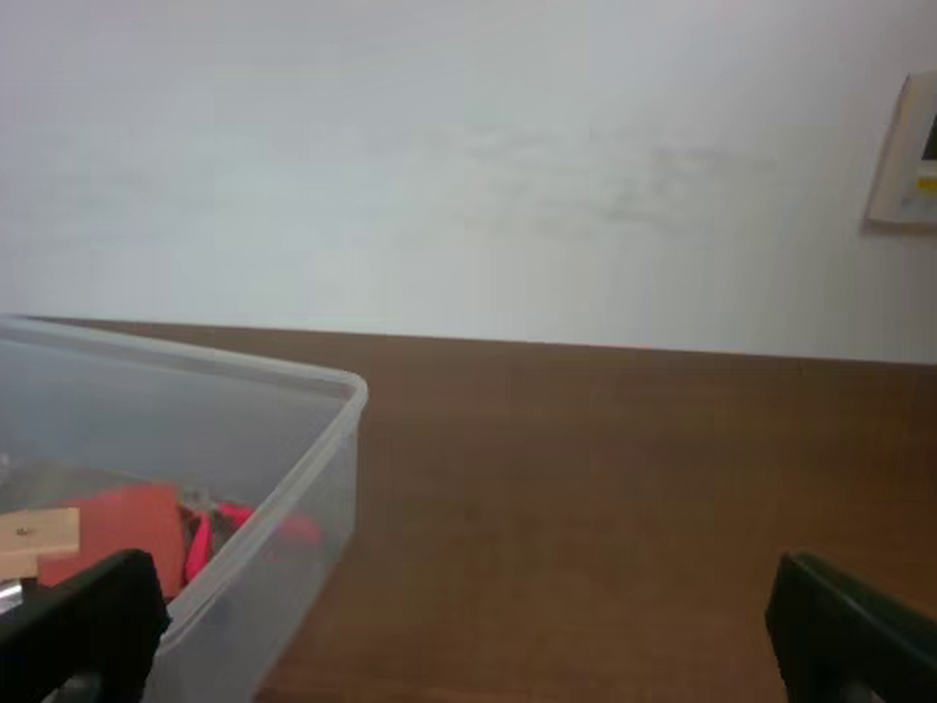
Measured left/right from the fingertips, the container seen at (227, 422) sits 0.14 m to the left.
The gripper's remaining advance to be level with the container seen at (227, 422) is 0.25 m.
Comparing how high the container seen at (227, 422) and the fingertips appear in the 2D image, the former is higher.
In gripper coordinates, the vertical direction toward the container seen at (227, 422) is down.
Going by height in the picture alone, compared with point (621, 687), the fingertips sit higher.
